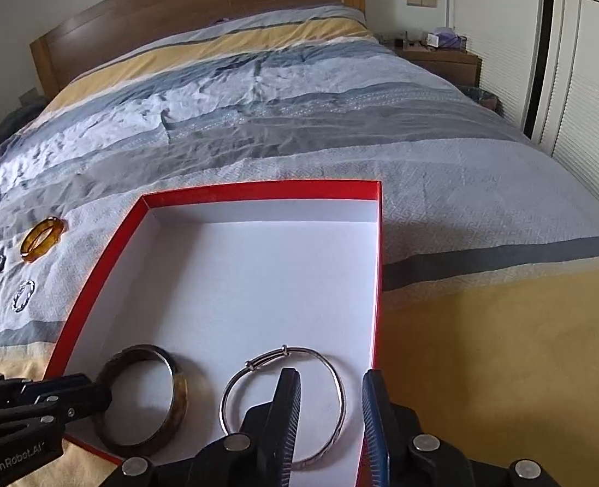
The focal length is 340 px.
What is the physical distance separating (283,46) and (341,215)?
1115 mm

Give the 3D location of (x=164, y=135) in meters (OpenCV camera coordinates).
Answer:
(-0.225, -0.185, 0.510)

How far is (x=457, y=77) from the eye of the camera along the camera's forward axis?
4.448 feet

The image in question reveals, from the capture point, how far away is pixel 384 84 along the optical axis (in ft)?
1.843

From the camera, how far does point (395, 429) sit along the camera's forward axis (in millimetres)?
75

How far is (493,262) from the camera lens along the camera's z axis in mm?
212

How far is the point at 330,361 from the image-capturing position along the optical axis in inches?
7.18

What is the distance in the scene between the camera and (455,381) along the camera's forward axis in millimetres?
155

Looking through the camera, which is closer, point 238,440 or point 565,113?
point 238,440

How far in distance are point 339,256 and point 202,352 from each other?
11.3cm

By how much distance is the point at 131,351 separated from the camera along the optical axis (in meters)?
0.201

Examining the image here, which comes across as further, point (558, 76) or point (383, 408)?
point (558, 76)

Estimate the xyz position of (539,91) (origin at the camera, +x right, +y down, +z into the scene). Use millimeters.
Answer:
(912, -651, 985)

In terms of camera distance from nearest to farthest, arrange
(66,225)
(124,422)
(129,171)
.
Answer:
(124,422) < (66,225) < (129,171)

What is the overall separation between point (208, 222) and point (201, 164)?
0.418ft

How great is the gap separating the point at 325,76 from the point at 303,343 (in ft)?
2.063

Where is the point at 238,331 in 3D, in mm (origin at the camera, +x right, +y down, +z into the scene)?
(-40, 55, 208)

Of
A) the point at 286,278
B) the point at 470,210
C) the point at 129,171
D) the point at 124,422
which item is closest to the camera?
the point at 124,422

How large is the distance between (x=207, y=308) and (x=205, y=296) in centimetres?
1.1

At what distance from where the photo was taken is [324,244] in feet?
0.806

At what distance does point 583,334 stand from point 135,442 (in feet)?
0.964

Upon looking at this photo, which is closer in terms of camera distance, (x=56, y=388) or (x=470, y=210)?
(x=56, y=388)

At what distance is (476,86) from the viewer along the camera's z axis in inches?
54.05
